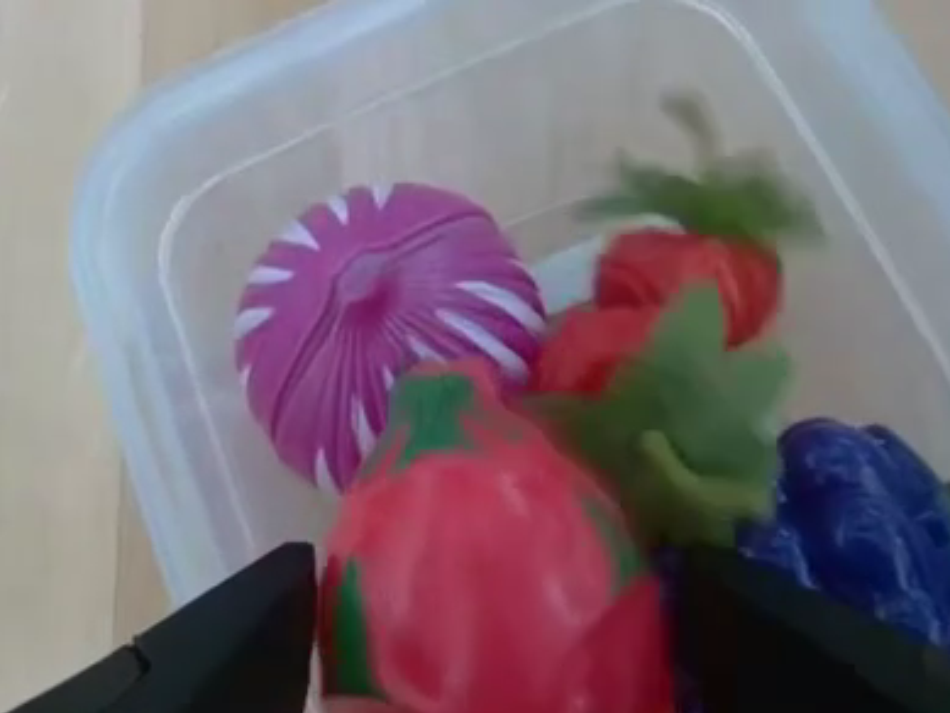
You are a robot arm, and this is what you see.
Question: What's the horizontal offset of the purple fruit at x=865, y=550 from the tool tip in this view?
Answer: Estimate: 4.9 centimeters to the right.

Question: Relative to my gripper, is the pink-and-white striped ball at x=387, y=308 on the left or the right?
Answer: Should be left.

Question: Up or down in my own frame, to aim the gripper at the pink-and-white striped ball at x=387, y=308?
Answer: It's up in the gripper's frame.

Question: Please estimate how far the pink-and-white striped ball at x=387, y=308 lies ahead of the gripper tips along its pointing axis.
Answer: Looks like 2.5 centimeters.

